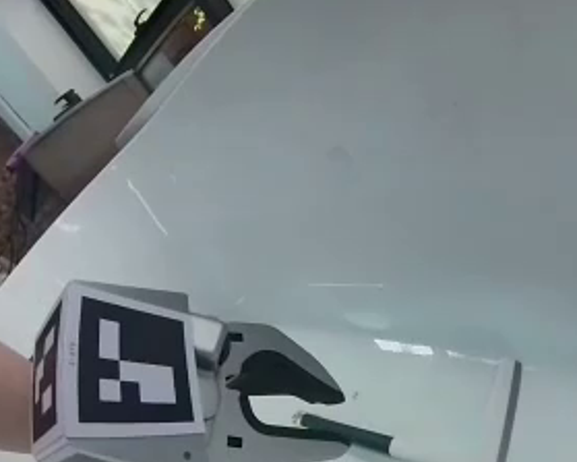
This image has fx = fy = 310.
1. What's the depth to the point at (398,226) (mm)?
Depth: 341 mm.
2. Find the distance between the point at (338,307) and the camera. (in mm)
Its depth is about 446 mm.
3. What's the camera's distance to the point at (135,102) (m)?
Roughly 0.971 m.
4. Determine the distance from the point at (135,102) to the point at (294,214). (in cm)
81.9 cm or so.
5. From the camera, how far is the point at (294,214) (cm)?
I'd say 43.4 cm.
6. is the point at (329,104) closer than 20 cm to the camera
no
